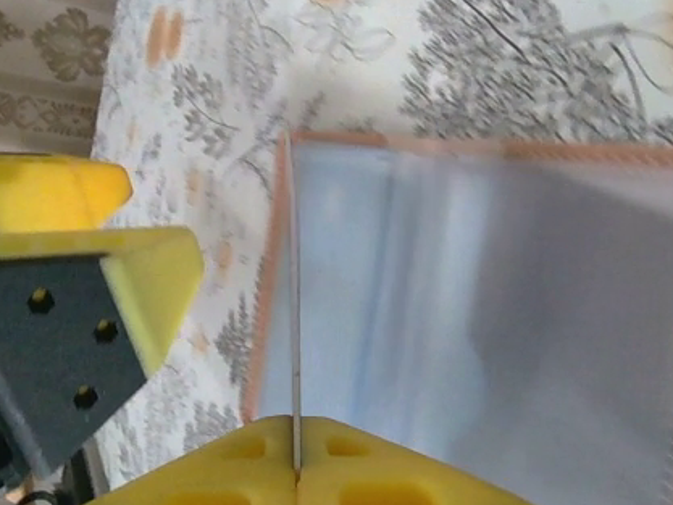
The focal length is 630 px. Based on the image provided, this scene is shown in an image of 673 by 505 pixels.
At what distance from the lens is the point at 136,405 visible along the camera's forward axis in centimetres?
35.9

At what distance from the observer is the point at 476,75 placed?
0.146 m

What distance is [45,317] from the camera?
0.142m

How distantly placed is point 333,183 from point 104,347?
82mm

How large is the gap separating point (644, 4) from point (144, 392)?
0.308m

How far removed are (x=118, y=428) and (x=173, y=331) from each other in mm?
252

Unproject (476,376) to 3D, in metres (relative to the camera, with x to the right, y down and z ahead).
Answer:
(0.030, 0.027, 0.141)

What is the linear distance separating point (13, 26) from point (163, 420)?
0.416 metres

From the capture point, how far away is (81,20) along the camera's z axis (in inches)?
22.06

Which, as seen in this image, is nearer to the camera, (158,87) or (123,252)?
(123,252)

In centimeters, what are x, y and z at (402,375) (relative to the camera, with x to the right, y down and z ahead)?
(1.6, 3.0, 16.1)

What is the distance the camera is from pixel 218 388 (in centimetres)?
26.1

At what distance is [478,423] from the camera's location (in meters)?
0.140

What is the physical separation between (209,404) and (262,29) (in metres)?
0.157

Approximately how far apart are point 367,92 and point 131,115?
0.286 meters

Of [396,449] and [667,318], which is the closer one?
[396,449]

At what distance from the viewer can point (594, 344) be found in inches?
4.65

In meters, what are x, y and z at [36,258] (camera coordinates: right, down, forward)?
(-0.069, 0.002, 0.141)

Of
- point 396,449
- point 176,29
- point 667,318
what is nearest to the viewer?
point 396,449

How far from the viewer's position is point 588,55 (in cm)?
12.2

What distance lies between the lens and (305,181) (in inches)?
8.17

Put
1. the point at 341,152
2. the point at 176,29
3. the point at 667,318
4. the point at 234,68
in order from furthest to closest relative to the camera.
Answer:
1. the point at 176,29
2. the point at 234,68
3. the point at 341,152
4. the point at 667,318

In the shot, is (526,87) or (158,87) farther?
(158,87)
